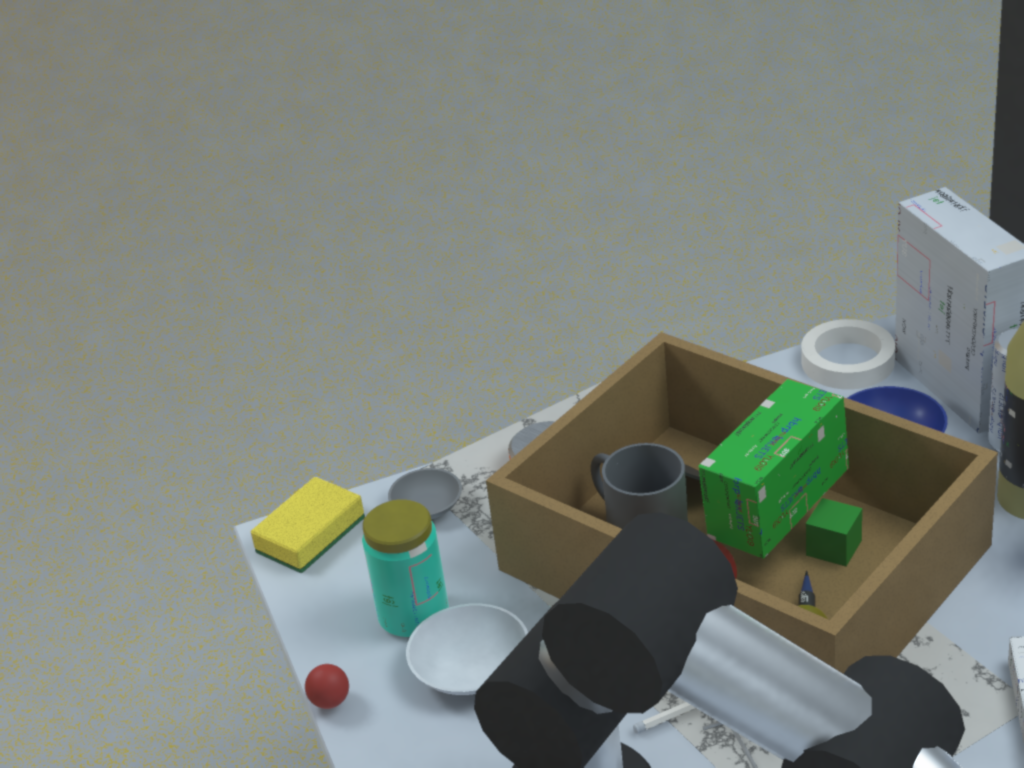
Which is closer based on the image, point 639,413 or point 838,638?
point 838,638

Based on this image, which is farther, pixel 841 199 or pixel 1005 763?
pixel 841 199

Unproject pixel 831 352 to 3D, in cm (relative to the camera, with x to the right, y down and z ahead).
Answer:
(37.4, -3.7, 212.1)

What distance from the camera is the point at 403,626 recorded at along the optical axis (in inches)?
70.61

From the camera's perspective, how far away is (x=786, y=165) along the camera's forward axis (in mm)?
3735

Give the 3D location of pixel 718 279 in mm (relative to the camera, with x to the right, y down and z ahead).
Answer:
(389, -197, 3419)

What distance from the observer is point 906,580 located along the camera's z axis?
5.489ft

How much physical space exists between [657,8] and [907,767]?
10.689 feet

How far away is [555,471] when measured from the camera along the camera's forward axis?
187.5 centimetres

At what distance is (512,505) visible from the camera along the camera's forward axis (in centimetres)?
179.7

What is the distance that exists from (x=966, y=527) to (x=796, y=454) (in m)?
0.180

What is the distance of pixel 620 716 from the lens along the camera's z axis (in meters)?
1.489

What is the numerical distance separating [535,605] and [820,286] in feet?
5.516

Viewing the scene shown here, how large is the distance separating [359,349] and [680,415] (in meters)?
1.428

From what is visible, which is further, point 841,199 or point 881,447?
point 841,199

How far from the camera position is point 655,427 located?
2009 millimetres

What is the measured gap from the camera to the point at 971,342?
1924 millimetres
